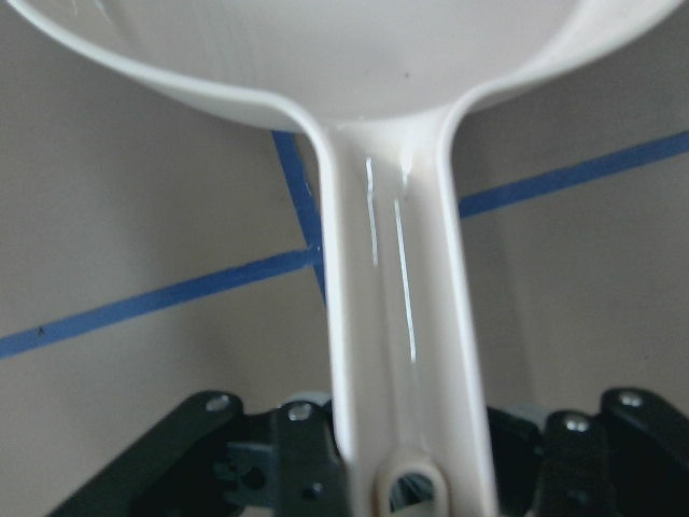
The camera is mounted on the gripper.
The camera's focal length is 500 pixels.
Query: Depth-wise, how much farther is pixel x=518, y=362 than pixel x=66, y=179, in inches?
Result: about 1.8 inches
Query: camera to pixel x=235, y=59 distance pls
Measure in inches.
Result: about 7.4 inches
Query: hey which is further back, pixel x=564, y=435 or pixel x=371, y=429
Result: pixel x=371, y=429
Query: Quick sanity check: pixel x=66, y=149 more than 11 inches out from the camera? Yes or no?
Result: no
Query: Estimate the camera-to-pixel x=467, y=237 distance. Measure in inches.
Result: about 8.8 inches
